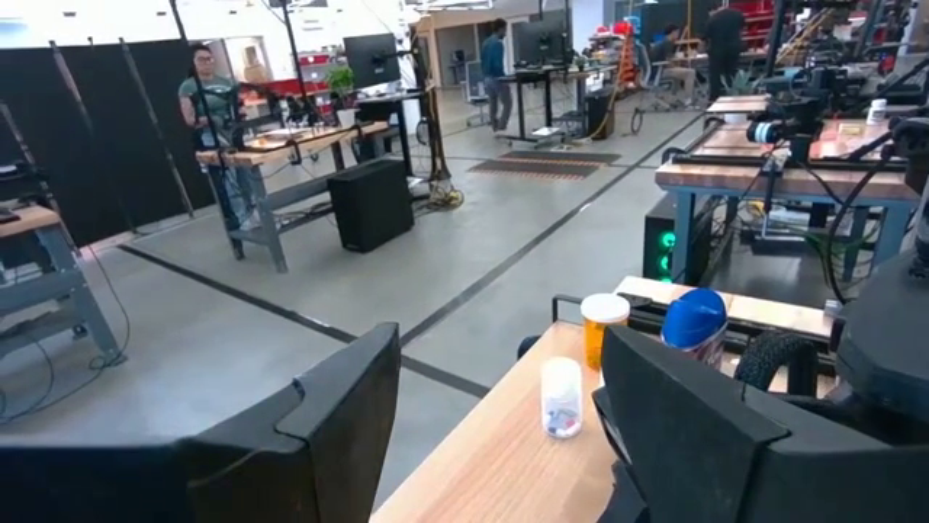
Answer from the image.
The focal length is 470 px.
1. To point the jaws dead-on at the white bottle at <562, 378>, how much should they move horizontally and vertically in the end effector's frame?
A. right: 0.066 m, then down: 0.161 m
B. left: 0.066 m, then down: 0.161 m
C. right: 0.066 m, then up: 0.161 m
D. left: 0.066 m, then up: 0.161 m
A
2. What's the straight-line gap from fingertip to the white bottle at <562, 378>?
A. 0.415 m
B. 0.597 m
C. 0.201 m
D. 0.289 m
D
